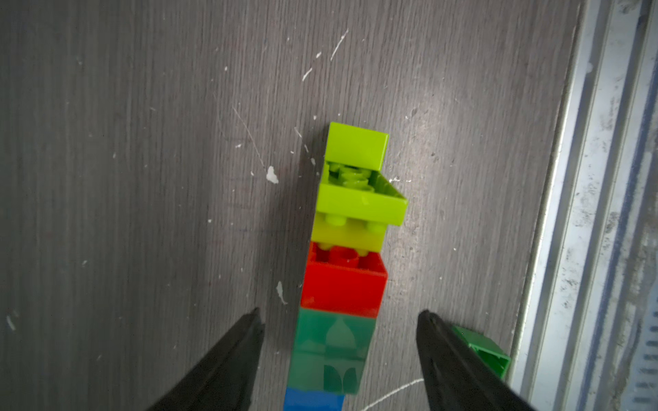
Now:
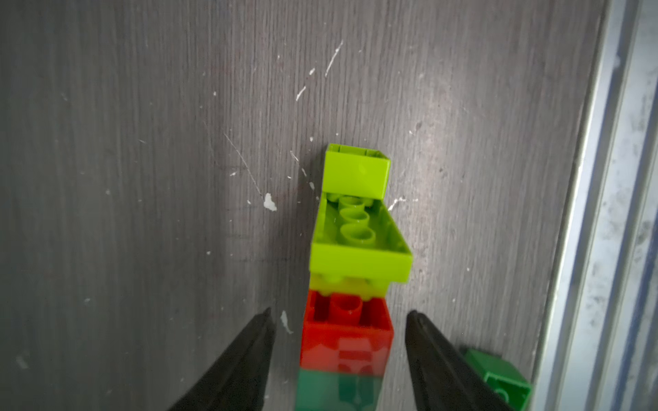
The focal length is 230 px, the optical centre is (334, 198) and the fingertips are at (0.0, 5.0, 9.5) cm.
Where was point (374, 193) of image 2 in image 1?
[372, 164]
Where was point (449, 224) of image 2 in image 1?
[439, 205]
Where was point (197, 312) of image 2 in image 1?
[195, 279]
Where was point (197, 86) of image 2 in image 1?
[210, 60]
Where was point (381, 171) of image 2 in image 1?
[380, 143]
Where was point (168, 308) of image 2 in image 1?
[166, 274]
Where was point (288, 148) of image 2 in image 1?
[293, 124]
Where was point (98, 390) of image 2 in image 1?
[88, 357]
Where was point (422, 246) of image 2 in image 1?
[413, 224]
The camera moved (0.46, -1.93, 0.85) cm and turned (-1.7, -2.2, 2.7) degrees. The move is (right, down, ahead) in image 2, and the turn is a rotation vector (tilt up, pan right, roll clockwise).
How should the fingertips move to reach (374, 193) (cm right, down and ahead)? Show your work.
Match in image 1: (372, 164)
Lens distortion: small
Without the rotation = (372, 164) rotated by (1.7, 2.2, -2.7) degrees = (380, 155)
Shift in y = 155 − 193 = -38 px
Pixels from centre = 155 − 198 = -43 px
Depth = (focal length × move down − pixels from centre × move ahead) ÷ shift = (230 × (-1.93) − (-43) × 0.85) ÷ (-38) = (-443.9 − (-36.55)) ÷ (-38) = -407.35 ÷ (-38) = 10.7 cm
Right of the camera = (x − centre x) × depth ÷ focal length = (374 − 334) × 10.7 ÷ 230 = 1.9 cm
Down from the camera = (y − centre y) × depth ÷ focal length = (193 − 198) × 10.7 ÷ 230 = -0.2 cm
From the fingertips = (right, down, depth) − fingertips = (1.9, -0.2, 10.7) − (0.0, 5.0, 9.5) = (1.9, -5.2, 1.2) cm
Between the fingers? no
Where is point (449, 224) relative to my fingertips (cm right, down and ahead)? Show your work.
Match in image 1: (439, 205)
Lens distortion: small
Without the rotation = (439, 205) rotated by (1.7, 2.2, -2.7) degrees = (450, 193)
Shift in y = 193 − 224 = -31 px
Pixels from centre = 193 − 198 = -5 px
Depth = (focal length × move down − pixels from centre × move ahead) ÷ shift = (230 × (-1.93) − (-5) × 0.85) ÷ (-31) = (-443.9 − (-4.25)) ÷ (-31) = -439.65 ÷ (-31) = 14.2 cm
Right of the camera = (x − centre x) × depth ÷ focal length = (449 − 334) × 14.2 ÷ 230 = 7.1 cm
Down from the camera = (y − centre y) × depth ÷ focal length = (224 − 198) × 14.2 ÷ 230 = 1.6 cm
From the fingertips = (right, down, depth) − fingertips = (7.1, 1.6, 14.2) − (0.0, 5.0, 9.5) = (7.1, -3.4, 4.7) cm
Between the fingers? no
